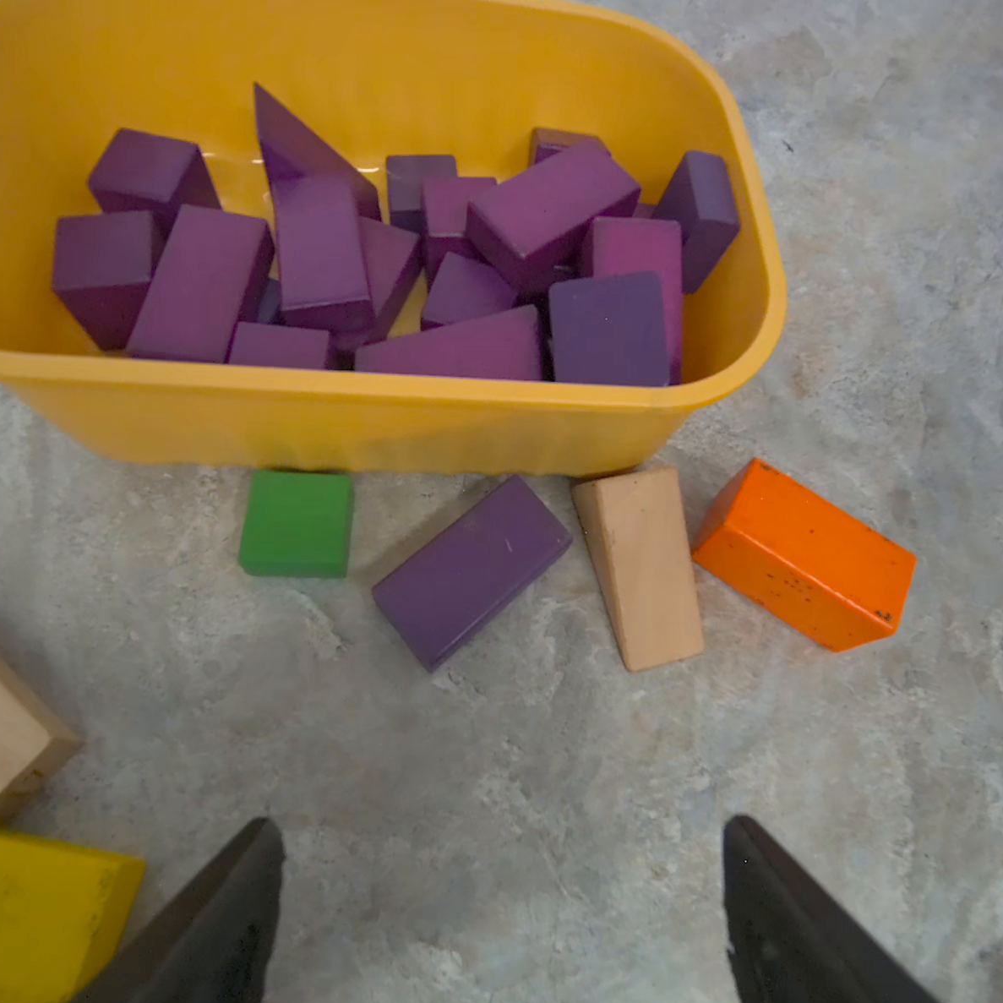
If a line-scan sensor read this frame column by column starting from the left edge, which would it capture first, the orange block near (784, 547) or the purple bar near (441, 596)?
Answer: the purple bar
With left and right reversed by mistake, which of the orange block near (784, 547) or the purple bar would be picked as 'the one on the right'?
Answer: the purple bar
A hand reaching in from which edge of the photo is less likely to knock the green block near (300, 504), left or right?
Answer: right
The green block near (300, 504) would fall on which page of a book spread, left or right, if the image is printed as-is?
Answer: left
